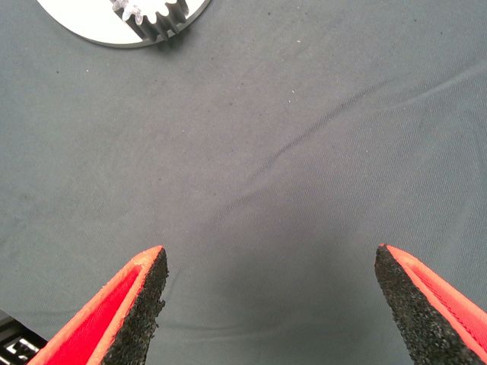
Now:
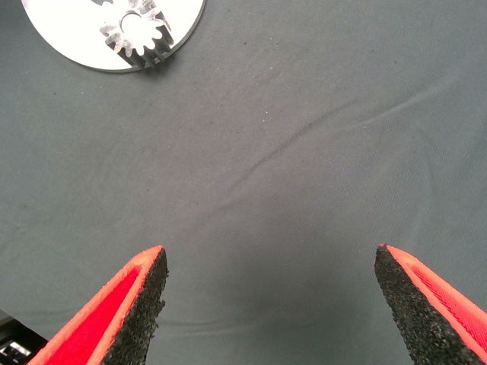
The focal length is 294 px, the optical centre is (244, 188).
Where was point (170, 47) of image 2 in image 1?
[186, 17]
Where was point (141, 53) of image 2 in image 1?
[153, 21]
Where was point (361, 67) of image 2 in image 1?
[402, 39]
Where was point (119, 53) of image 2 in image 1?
[128, 21]
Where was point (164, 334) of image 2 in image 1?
[177, 339]
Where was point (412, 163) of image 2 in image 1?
[459, 149]
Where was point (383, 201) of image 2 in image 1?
[424, 193]
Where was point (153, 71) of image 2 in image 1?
[166, 46]
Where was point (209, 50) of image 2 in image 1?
[229, 21]
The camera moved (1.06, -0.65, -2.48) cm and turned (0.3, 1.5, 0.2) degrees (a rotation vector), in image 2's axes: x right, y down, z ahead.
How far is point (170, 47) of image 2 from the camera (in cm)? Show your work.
Same point in image 1: (186, 17)
Lens distortion: small
Without the rotation = (186, 17) rotated by (-0.3, -1.5, -0.2) degrees = (178, 18)
Parallax in y = 18 - 47 = -29 px
Pixels from centre = 18 - 188 = -170 px
Depth = (focal length * move down - pixels from centre * move ahead) / parallax = (294 * (-0.65) - (-170) * (-2.48)) / (-29) = (-191.1 - 421.6) / (-29) = -612.7 / (-29) = 21.1 cm
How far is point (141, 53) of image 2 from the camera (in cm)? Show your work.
Same point in image 1: (153, 21)
Lens distortion: small
Without the rotation = (153, 21) rotated by (-0.3, -1.5, -0.2) degrees = (144, 22)
Parallax in y = 22 - 53 = -31 px
Pixels from centre = 22 - 188 = -166 px
Depth = (focal length * move down - pixels from centre * move ahead) / parallax = (294 * (-0.65) - (-166) * (-2.48)) / (-31) = (-191.1 - 411.68) / (-31) = -602.78 / (-31) = 19.4 cm
